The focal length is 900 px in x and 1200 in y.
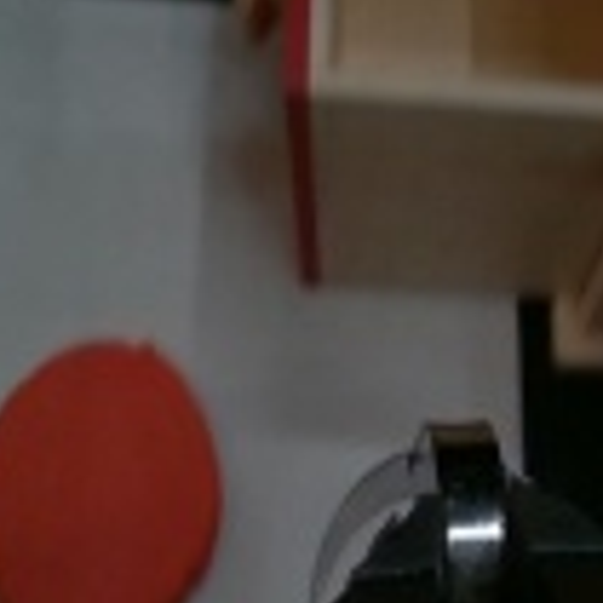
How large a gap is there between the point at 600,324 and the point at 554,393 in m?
0.025

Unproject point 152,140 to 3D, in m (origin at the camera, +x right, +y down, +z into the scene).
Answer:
(-0.054, -0.044, 0.354)

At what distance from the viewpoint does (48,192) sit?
346mm

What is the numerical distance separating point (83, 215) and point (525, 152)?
16.7 cm

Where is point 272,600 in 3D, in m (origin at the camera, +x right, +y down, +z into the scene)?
(-0.009, 0.073, 0.292)

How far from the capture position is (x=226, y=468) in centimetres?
30.8

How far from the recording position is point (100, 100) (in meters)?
0.360

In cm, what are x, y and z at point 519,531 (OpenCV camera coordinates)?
(2.9, 2.3, 11.5)

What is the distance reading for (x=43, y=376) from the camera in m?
0.309

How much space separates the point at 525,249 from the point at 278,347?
3.55 inches

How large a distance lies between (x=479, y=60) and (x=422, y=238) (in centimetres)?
8.6

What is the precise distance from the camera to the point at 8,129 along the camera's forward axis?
0.356 metres

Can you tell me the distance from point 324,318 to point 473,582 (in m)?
0.214

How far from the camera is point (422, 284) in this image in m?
0.324

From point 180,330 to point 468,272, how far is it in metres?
0.102

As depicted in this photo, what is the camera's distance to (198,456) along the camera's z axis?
0.981 feet

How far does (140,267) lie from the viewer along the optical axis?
1.099 feet

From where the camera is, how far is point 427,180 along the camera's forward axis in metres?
0.271
